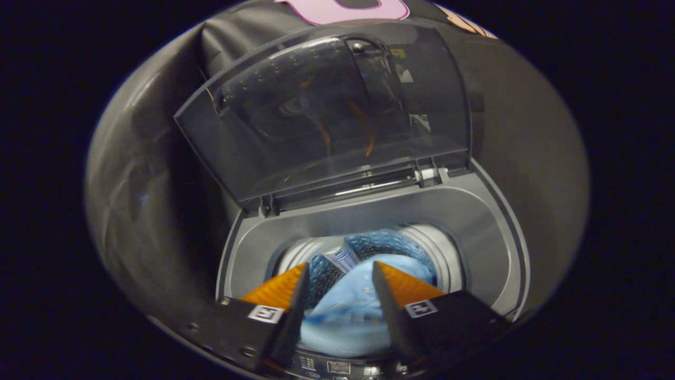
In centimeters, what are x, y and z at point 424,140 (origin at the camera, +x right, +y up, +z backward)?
(9.0, 7.1, -16.2)

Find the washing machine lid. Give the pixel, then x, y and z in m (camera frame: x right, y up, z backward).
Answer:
(327,116), at (-0.014, 0.088, -0.149)

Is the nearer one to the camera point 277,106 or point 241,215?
point 277,106

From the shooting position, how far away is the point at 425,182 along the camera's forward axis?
0.18 meters

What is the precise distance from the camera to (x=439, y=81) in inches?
4.34

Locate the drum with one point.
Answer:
(317, 248)

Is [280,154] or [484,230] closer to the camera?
[484,230]

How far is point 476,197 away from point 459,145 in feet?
0.24

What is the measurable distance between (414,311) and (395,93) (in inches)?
7.45

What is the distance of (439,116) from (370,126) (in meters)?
0.08

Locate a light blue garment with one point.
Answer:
(347,306)

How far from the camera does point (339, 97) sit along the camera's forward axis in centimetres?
13.4

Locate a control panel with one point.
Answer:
(337,367)

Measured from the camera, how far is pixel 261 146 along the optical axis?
0.559 ft

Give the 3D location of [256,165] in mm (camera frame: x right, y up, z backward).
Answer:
(-105, 44, -191)

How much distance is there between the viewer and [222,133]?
15.0 cm

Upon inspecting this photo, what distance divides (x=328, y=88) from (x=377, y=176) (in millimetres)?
121

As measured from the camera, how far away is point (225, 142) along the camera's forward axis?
161mm

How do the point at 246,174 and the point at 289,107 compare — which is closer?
the point at 289,107

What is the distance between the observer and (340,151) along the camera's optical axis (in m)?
0.18

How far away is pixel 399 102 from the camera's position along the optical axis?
0.443 ft
